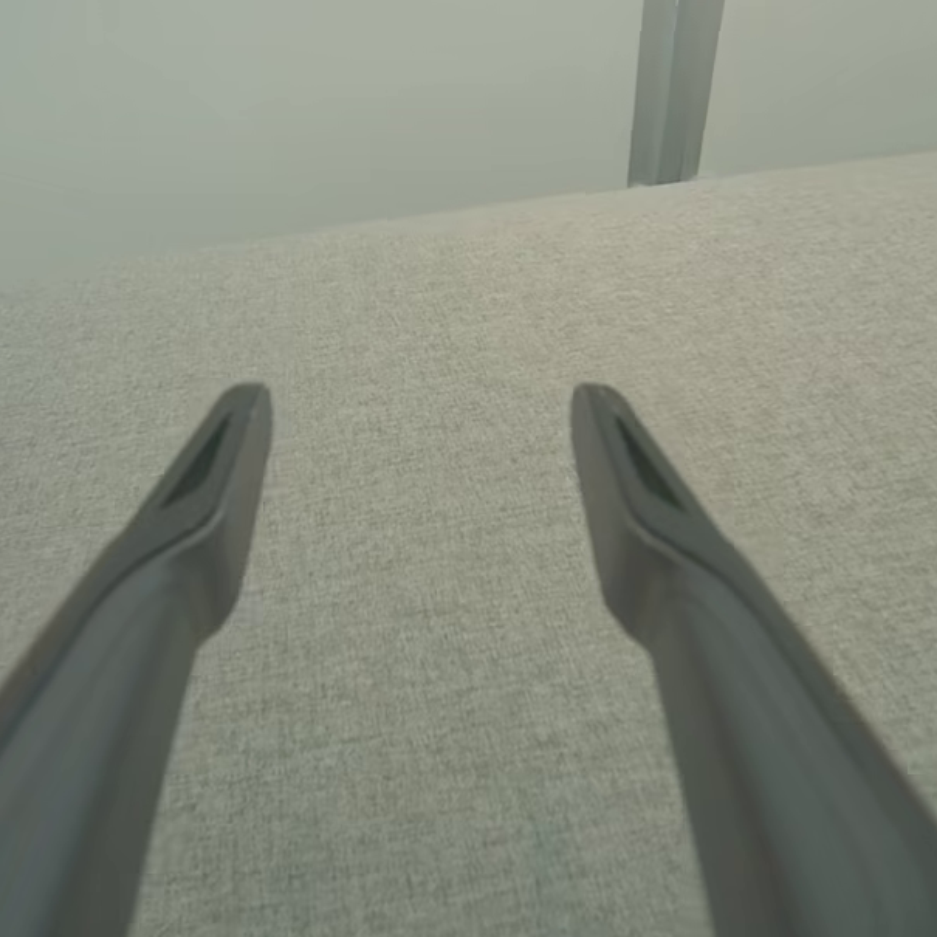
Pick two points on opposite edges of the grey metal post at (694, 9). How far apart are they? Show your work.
Physical size ~ 7.0 cm
Edge pixels: (644, 5), (722, 12)
Size in pixels = sqrt((722 - 644)**2 + (12 - 5)**2) = 78 px
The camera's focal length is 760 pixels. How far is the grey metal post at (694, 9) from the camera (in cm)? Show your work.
Distance from the camera = focal length * physical size / size in pixels = 760 * 7.0 / 78 = 68.2 cm
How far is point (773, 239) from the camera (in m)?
0.330
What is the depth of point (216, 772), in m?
0.162
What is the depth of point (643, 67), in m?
0.664
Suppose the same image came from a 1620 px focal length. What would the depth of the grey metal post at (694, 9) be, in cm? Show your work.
Distance from the camera = focal length * physical size / size in pixels = 1620 * 7.0 / 78 = 145.4 cm
